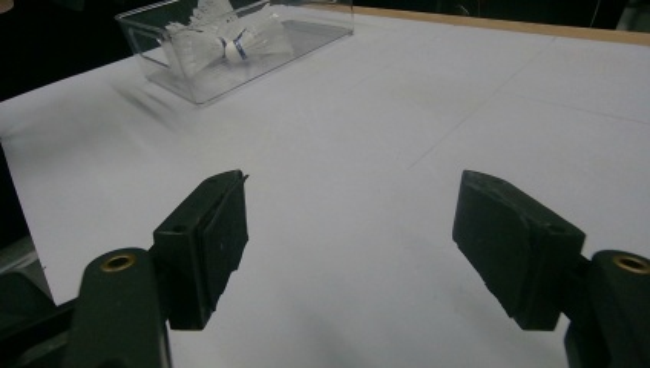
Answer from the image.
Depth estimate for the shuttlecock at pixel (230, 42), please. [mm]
336 mm
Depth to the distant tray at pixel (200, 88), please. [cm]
33.9 cm
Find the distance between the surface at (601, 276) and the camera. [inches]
2.3 in
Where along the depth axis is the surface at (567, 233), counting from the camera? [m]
0.064 m
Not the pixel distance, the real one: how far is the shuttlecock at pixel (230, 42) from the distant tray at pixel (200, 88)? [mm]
56 mm
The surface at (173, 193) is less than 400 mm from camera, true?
yes
